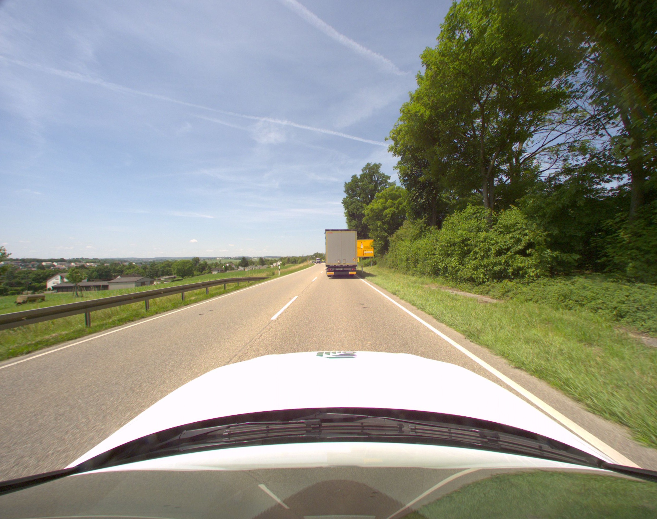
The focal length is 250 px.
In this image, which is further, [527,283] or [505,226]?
[505,226]

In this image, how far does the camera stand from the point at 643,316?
5.03 m

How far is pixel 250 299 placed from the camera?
34.3ft

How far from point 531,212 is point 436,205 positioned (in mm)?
14841

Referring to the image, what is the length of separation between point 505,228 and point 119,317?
48.7ft

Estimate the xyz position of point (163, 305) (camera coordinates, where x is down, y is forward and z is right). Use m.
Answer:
(1.95, 10.15, -7.02)

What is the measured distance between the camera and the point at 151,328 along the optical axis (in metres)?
6.11

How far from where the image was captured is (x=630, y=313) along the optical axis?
5.21m

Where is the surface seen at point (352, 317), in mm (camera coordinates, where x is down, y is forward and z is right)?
(1556, 6500, 514)

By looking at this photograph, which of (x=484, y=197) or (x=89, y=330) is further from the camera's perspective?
(x=484, y=197)

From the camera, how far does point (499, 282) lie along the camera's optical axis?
9.67 meters

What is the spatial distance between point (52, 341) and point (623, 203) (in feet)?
64.0

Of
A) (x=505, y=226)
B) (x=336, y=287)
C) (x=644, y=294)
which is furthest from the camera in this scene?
(x=336, y=287)

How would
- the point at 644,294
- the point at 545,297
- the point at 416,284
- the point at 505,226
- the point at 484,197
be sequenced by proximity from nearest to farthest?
the point at 644,294 < the point at 545,297 < the point at 505,226 < the point at 416,284 < the point at 484,197

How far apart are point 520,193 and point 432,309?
1091cm

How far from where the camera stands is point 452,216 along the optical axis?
52.6ft

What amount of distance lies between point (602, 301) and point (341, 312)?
6284 mm

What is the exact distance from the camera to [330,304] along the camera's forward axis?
844 centimetres

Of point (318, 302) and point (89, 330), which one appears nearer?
point (89, 330)

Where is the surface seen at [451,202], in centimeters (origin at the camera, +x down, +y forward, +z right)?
(-639, 2890, 1390)

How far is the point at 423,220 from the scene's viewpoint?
20473mm

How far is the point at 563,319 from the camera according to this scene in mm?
5464

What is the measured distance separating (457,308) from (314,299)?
16.4 feet
